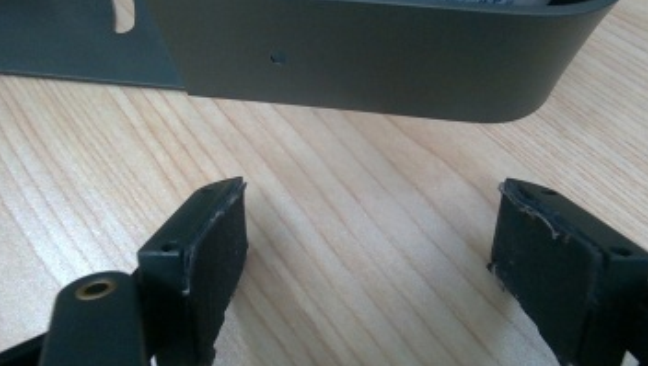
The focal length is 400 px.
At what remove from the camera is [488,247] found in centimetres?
10.6

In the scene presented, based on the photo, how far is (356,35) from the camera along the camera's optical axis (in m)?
0.100

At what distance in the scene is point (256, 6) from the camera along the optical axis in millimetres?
96

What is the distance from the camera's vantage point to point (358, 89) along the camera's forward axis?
0.386 feet

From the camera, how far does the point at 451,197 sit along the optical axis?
0.112 metres

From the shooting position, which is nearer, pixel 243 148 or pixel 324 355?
pixel 324 355

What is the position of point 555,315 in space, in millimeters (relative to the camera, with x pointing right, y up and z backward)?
(39, -22, -66)

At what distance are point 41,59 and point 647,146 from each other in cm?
19.8

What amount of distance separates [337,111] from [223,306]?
7.1 cm

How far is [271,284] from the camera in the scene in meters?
0.103

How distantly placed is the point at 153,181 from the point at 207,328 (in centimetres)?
6.1

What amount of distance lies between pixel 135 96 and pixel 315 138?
0.062m

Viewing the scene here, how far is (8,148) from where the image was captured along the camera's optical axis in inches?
4.87

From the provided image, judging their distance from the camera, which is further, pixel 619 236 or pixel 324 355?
pixel 324 355

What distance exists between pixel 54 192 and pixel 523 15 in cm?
13.2

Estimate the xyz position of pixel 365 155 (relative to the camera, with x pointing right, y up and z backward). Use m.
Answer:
(0.012, 0.008, -0.119)

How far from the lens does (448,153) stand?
119 millimetres

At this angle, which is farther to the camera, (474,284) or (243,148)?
(243,148)

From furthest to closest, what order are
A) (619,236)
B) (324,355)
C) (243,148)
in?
1. (243,148)
2. (324,355)
3. (619,236)

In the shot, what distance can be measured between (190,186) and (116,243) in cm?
2.4

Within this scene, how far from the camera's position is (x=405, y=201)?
0.112m

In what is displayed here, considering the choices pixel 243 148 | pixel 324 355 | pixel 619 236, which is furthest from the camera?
pixel 243 148

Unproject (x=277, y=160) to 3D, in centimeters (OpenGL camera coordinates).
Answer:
(-1.4, 0.7, -11.9)
